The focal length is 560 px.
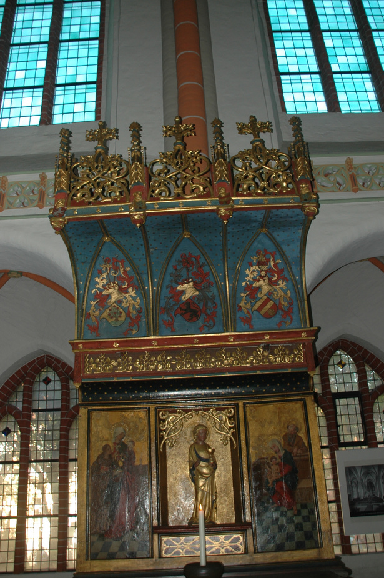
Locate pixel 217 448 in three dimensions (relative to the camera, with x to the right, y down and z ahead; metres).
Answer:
(0.27, 1.65, 5.78)

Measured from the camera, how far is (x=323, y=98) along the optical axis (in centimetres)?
861

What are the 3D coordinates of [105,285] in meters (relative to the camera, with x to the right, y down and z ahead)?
(-0.95, -0.03, 6.18)

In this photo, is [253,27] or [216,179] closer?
[216,179]

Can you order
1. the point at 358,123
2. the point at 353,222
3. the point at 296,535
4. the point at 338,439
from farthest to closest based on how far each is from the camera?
1. the point at 338,439
2. the point at 358,123
3. the point at 353,222
4. the point at 296,535

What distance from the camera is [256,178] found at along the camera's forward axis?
18.7 feet

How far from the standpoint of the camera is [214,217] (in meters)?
5.74

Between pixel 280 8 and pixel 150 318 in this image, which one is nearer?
pixel 150 318

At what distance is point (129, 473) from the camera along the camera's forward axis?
5676mm

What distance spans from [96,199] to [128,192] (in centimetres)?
33

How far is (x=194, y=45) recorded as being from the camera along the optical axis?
25.6 ft

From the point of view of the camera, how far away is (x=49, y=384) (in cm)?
989

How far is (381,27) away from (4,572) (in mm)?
10615

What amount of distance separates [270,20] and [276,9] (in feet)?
1.48

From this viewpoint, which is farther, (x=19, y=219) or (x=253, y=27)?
(x=253, y=27)

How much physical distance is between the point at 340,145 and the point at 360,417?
16.3ft

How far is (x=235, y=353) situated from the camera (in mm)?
5939

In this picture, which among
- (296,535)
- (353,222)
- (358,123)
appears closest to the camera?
(296,535)

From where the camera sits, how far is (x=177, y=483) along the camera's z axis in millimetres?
5693

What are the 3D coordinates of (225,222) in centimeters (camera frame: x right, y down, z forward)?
(34, -68, 571)

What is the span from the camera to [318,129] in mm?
7515

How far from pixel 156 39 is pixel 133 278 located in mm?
4445

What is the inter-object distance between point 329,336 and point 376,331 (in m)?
0.78
